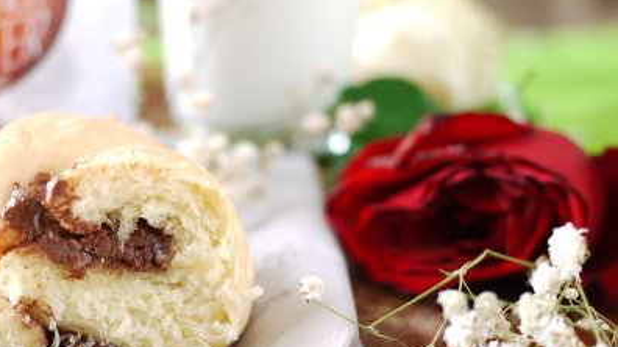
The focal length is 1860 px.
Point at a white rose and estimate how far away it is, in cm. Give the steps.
Location: (431, 38)
Edges: (364, 5), (498, 74)
Size in pixels = sqrt((498 - 364)**2 + (74 - 5)**2) = 151 px
Actual size ~ 5.1 cm
Depth = focal length * actual size / size in pixels = 1860 * 5.1 / 151 = 62.8 cm
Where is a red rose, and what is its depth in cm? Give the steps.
Location: (461, 199)
Edges: (333, 221), (595, 174)
Size in pixels = sqrt((595 - 333)**2 + (221 - 174)**2) = 266 px
Actual size ~ 6.6 cm
Depth = focal length * actual size / size in pixels = 1860 * 6.6 / 266 = 46.2 cm
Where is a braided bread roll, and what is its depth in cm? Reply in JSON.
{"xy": [53, 275], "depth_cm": 38.9}
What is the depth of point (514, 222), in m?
0.449
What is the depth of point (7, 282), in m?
0.389
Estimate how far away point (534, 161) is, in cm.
45.3
